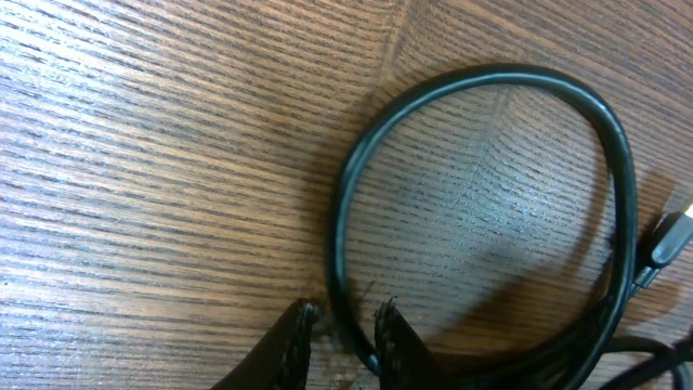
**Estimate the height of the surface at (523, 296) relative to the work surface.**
0.0 cm

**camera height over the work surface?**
8.5 cm

